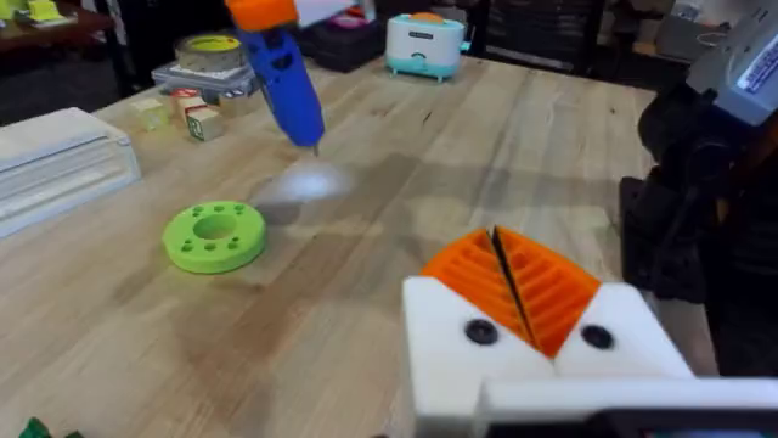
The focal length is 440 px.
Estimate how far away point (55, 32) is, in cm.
122.1
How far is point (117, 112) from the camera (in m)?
0.62
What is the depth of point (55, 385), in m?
0.30
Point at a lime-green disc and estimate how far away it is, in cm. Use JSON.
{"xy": [215, 235], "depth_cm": 42.1}
